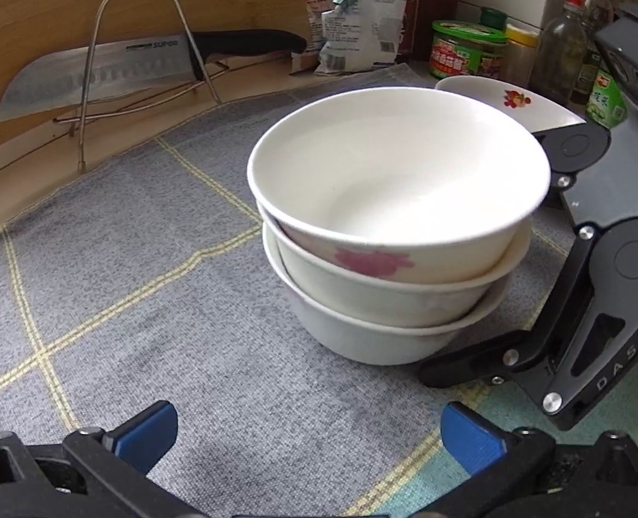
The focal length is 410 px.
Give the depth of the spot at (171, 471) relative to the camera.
Roughly 0.148 m.

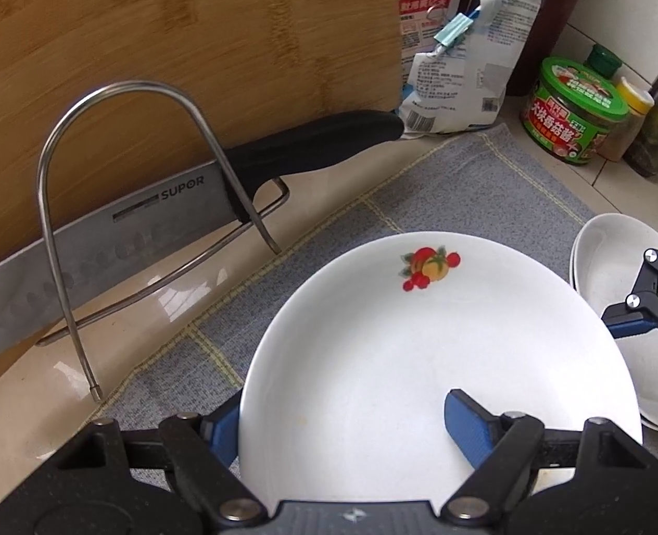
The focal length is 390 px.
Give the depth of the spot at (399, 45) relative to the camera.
Roughly 0.234 m.

